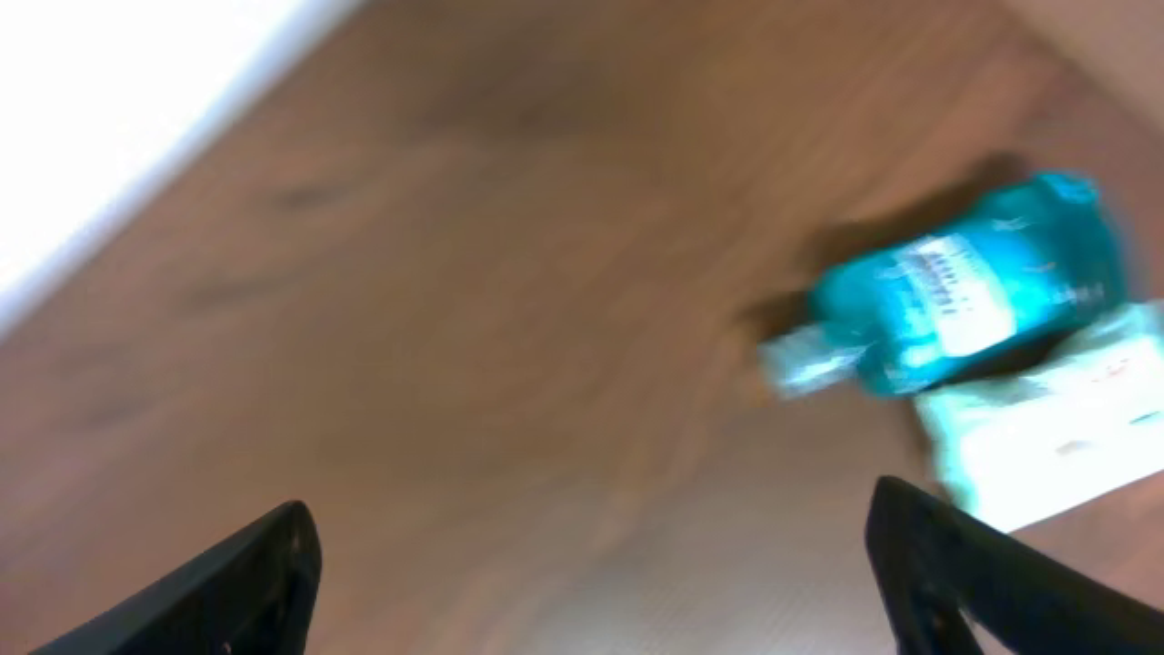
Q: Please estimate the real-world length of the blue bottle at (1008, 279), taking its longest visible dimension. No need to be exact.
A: 19 cm.
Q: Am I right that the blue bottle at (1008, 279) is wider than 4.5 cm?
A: Yes.
